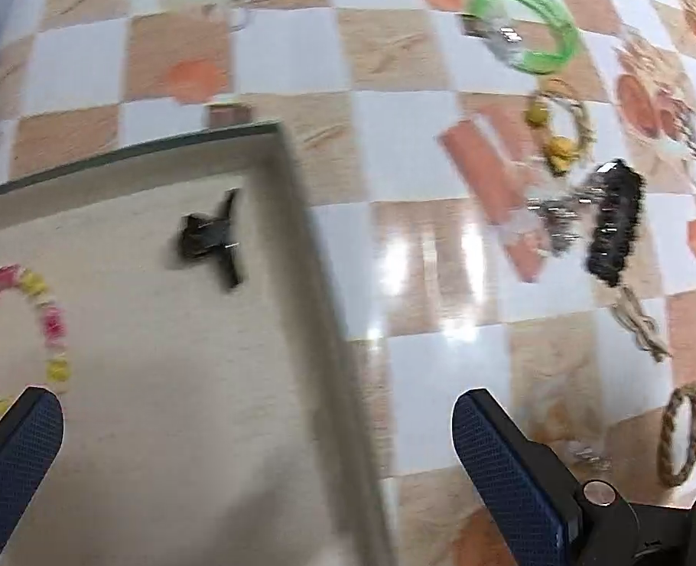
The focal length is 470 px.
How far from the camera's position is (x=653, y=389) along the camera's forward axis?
0.24 meters

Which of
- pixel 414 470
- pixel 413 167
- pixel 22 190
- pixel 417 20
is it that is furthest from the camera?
pixel 417 20

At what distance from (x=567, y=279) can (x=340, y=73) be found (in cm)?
17.0

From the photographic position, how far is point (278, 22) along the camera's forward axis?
0.814 ft

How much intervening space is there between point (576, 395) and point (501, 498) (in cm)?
17.4

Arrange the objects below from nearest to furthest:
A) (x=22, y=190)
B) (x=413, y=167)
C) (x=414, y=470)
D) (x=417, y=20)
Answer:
1. (x=22, y=190)
2. (x=414, y=470)
3. (x=413, y=167)
4. (x=417, y=20)

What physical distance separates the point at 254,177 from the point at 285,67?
75 mm

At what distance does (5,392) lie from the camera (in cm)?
17.7

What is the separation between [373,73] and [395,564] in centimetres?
24.6

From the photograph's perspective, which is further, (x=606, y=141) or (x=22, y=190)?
(x=606, y=141)

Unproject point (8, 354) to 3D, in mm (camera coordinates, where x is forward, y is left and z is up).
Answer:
(181, 158, -37)

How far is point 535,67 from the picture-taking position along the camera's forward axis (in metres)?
0.27

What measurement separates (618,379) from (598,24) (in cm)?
26.4

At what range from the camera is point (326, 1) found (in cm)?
25.8

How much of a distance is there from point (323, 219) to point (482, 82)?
0.14m

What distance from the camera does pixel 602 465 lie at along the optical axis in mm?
229

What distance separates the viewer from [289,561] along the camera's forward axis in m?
0.19

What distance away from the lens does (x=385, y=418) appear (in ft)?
0.70

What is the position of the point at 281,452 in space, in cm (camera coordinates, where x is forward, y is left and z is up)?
(19.8, 2.7, -7.5)

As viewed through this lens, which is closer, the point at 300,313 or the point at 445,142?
the point at 300,313

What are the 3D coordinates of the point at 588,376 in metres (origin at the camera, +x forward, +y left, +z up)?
(0.237, -0.136, -0.052)

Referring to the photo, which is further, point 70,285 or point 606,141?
point 606,141

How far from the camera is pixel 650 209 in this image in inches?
10.51
